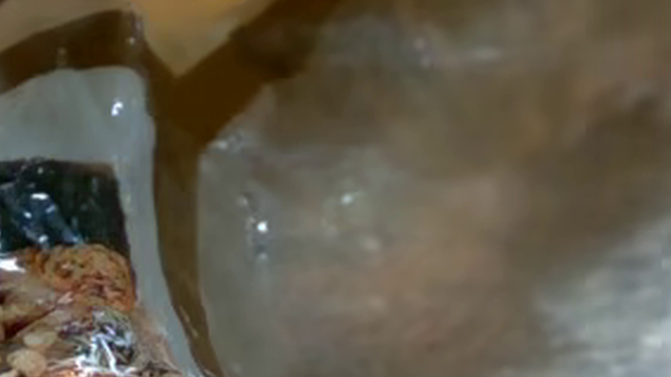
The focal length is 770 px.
Input: Distance from the surface at 91,69 to the surface at 79,164, in centimetres? Number only.
Output: 1.0
Input: For this image, determine the depth of the surface at 79,164. Give it in centimetres. Number only.
Output: 7.3
Input: How far away from the viewer does the surface at 91,69 sit, in centimetres? Number only.
Output: 7.0
Input: Tell me how far into the scene the surface at 39,107 sits, measured from the camera. Give it in centimetres. Number only.
Output: 7.1
Input: Work out how far the surface at 205,143 is from the camera's viewpoint. Give it in centimetres. Number only.
Output: 7.1
Input: How far away from the viewer does the surface at 309,318 sit, in centimetres? Number only.
Output: 8.0
